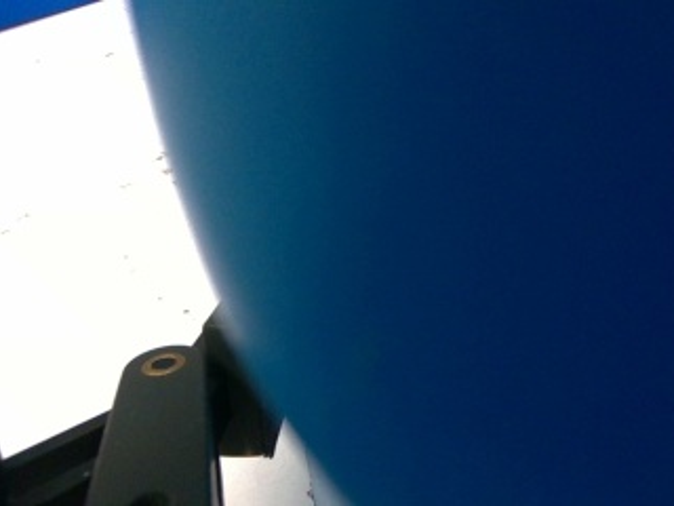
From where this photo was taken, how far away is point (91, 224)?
21.8 centimeters

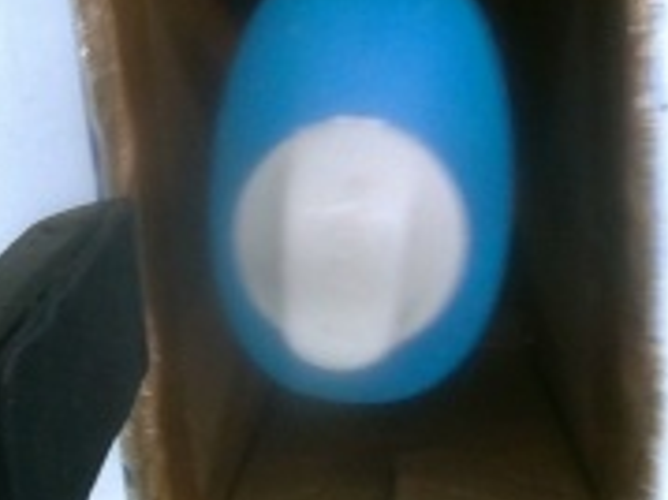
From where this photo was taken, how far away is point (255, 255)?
11.7 centimeters

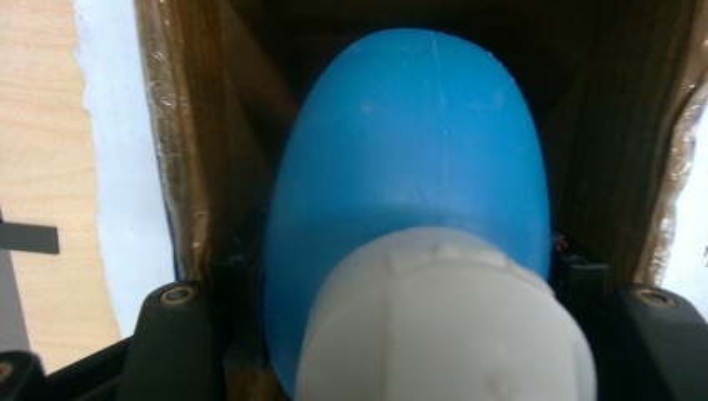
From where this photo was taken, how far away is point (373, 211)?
6.4 centimeters

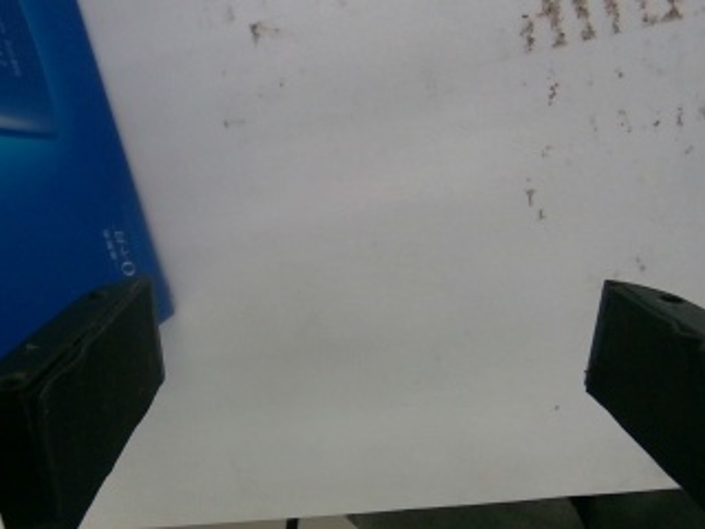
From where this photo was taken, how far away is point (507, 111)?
21.4 centimeters

